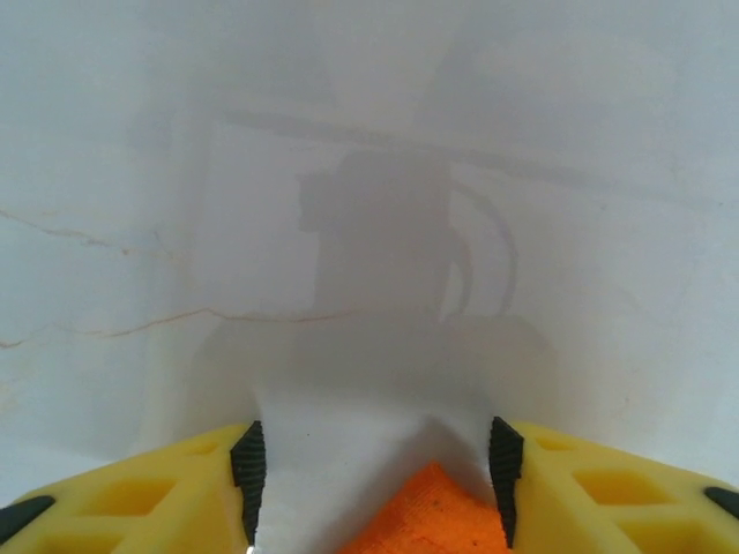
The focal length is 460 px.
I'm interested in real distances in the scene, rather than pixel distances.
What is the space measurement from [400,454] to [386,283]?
0.037 metres

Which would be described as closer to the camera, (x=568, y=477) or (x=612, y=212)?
(x=568, y=477)

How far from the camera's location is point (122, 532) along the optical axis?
2.29 inches

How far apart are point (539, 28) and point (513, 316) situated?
5.5 centimetres

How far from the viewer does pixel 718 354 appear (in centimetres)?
9.2

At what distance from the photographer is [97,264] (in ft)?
0.294

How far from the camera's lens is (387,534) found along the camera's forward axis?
0.097 m

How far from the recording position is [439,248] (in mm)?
89

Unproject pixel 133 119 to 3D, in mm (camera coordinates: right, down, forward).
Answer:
(-45, -30, 86)

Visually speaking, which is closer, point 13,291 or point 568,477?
point 568,477

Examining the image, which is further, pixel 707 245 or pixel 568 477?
pixel 707 245

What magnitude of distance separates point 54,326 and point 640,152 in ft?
0.397

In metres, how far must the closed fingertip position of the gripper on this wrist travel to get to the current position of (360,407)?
0.008

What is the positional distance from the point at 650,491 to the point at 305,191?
0.075 metres

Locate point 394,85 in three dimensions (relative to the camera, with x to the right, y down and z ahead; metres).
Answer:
(0.005, -0.036, 0.085)

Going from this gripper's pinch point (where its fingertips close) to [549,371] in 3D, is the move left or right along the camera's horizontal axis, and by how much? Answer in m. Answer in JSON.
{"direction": "right", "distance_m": 0.035}

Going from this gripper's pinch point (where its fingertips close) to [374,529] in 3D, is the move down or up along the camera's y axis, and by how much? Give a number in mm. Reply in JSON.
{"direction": "down", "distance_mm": 20}

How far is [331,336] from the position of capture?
0.092m

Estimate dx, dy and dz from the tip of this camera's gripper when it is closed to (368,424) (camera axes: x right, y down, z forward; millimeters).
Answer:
(-2, -4, 1)

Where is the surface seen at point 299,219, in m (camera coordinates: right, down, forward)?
(-0.014, -0.011, 0.088)

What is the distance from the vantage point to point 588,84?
0.277ft

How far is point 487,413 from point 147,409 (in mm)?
71

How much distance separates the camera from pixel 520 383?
9.3 centimetres

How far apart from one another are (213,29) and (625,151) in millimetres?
81

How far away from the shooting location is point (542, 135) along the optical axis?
86 mm
